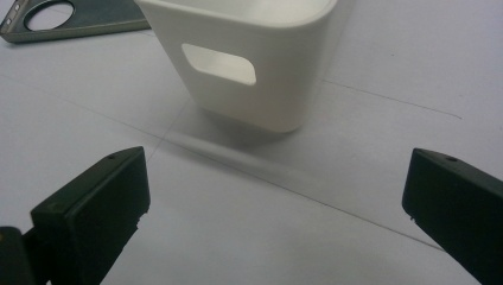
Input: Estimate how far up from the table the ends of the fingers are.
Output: Approximately 6.0 cm.
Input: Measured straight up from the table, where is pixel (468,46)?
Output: Approximately 0.0 cm.
